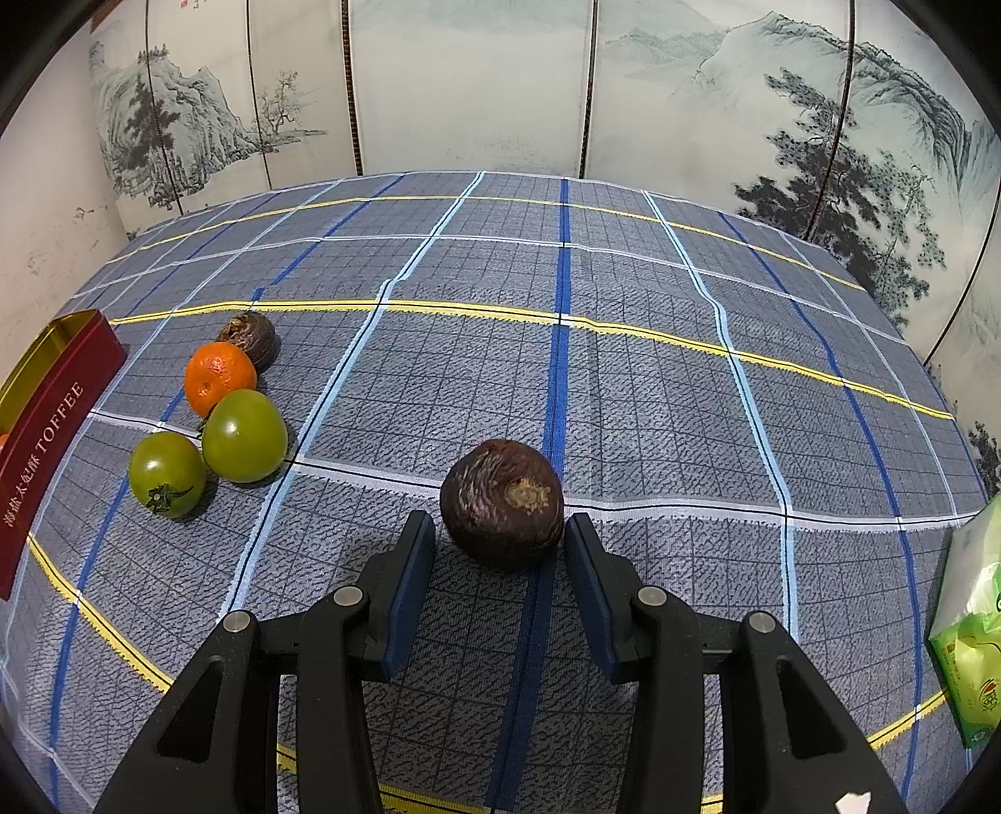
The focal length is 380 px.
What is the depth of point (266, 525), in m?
0.124
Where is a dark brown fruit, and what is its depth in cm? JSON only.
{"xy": [502, 496], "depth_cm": 10.4}
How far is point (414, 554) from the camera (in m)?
0.091
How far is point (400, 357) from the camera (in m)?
0.182
